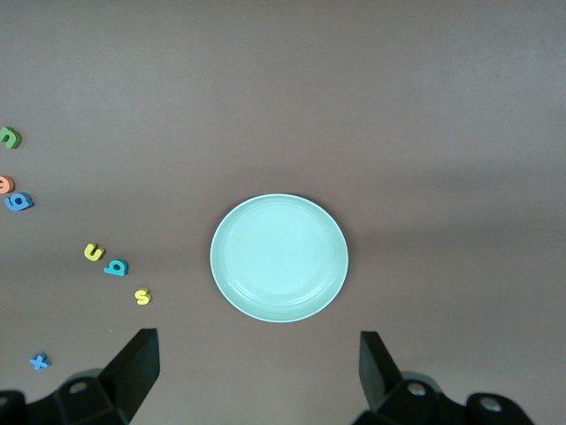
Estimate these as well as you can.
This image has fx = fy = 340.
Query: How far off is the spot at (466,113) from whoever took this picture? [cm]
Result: 45.6
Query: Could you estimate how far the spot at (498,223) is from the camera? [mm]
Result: 493
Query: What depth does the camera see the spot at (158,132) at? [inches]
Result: 18.8
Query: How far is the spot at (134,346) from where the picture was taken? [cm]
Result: 13.1
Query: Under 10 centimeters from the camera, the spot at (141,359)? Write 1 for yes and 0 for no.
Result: 0
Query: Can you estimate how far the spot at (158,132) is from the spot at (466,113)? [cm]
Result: 42.2
